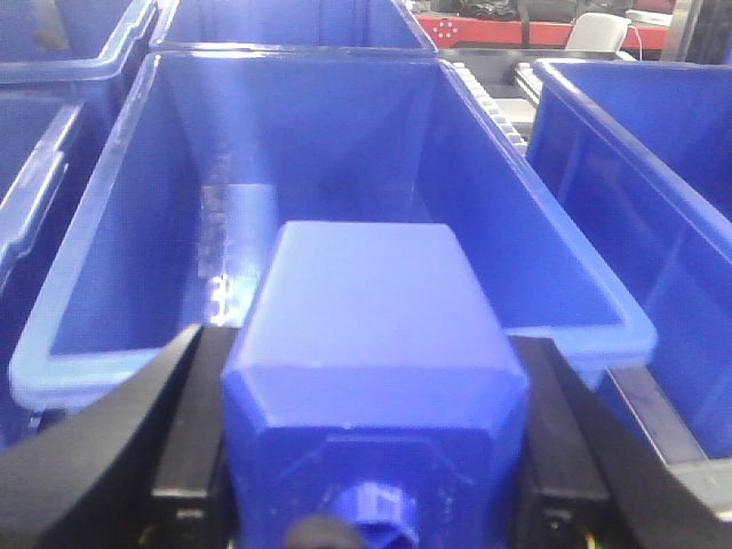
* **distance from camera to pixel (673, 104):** 71.8 cm
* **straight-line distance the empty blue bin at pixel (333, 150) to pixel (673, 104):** 43.4 cm
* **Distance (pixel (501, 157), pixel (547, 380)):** 40.6 cm
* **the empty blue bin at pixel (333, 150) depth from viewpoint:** 69.5 cm
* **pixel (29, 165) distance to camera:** 42.6 cm
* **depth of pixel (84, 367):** 26.4 cm
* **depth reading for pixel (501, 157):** 47.8 cm
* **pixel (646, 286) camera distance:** 48.9 cm
